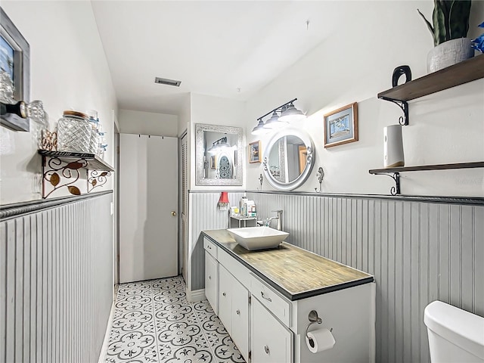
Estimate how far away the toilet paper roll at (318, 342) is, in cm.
122.4
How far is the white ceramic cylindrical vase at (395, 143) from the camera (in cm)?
129.0
